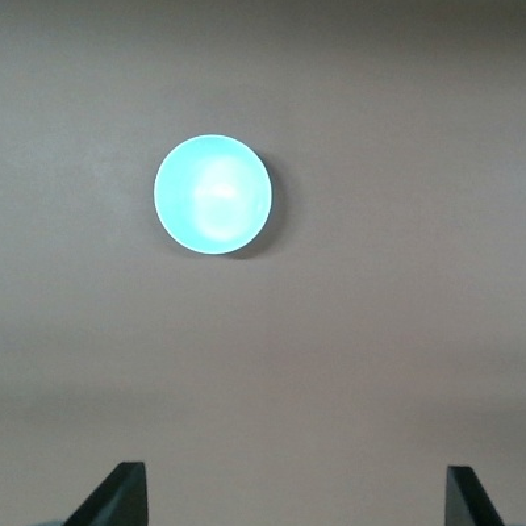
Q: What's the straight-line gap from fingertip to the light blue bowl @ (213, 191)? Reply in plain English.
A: 44.1 cm, roughly.
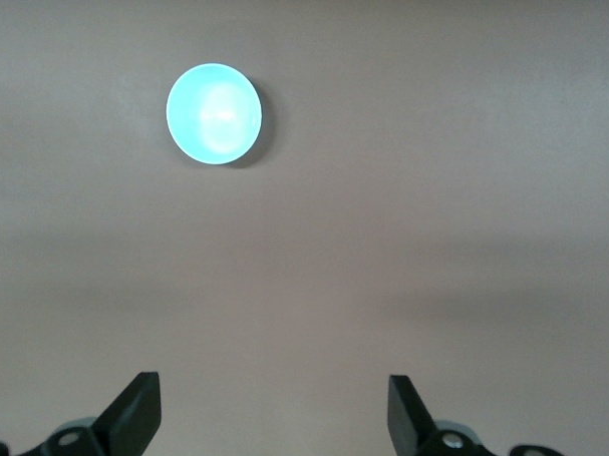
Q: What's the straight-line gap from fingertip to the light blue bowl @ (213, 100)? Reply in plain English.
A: 44.0 cm, roughly.
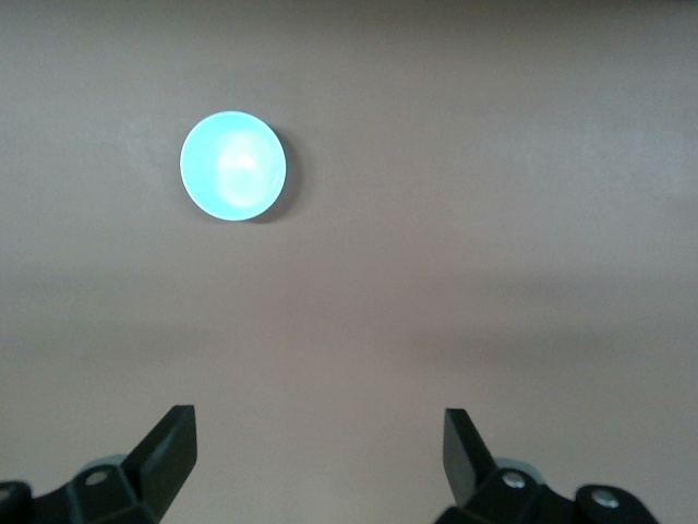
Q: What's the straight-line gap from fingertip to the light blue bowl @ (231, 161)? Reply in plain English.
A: 41.5 cm, roughly.
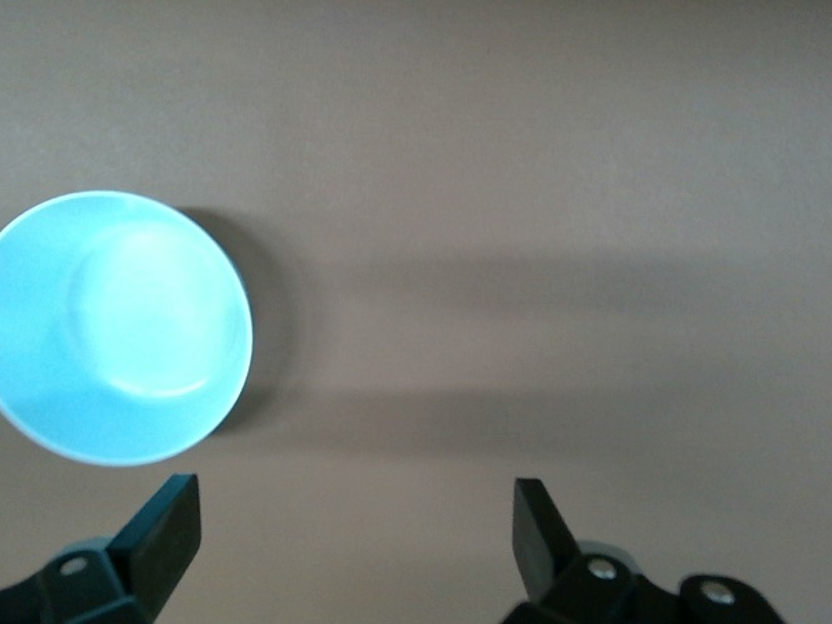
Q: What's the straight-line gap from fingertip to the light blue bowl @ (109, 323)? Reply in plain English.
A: 17.1 cm, roughly.
